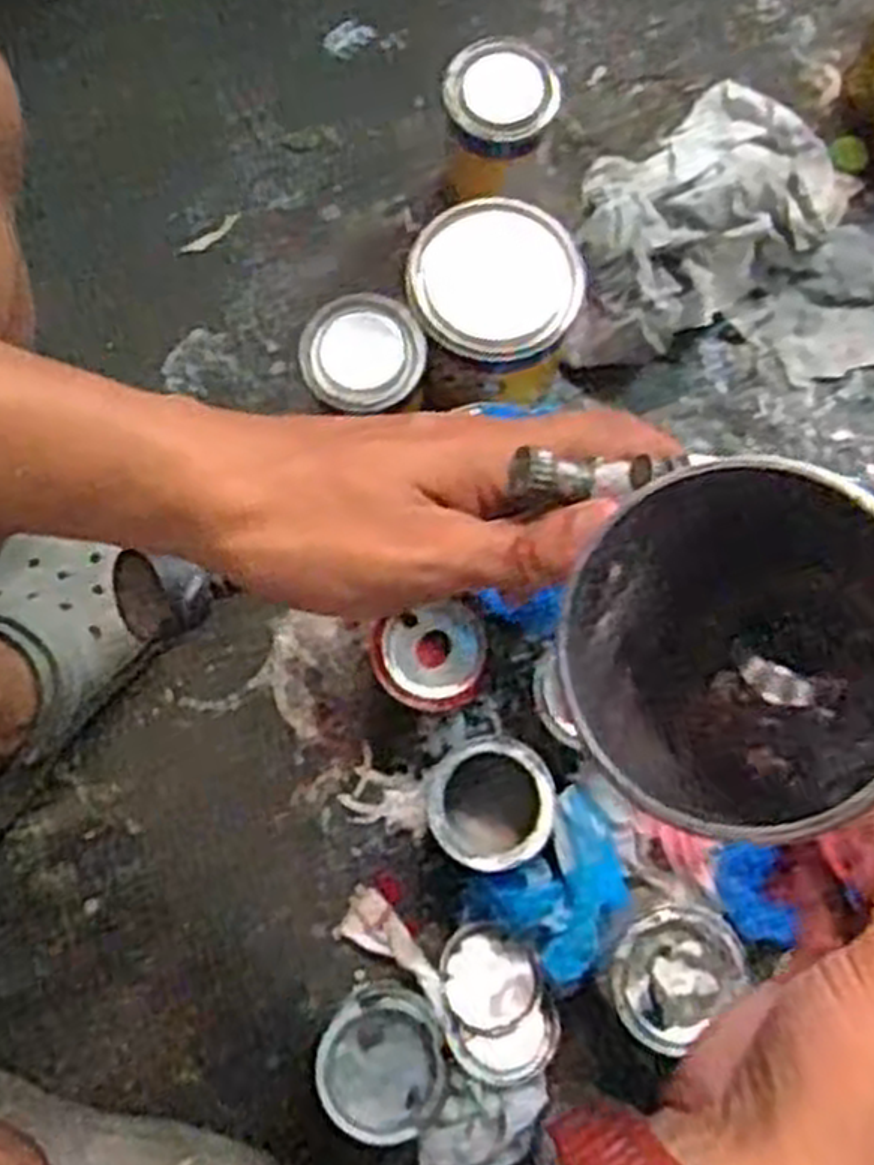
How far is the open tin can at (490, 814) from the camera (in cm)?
71.8
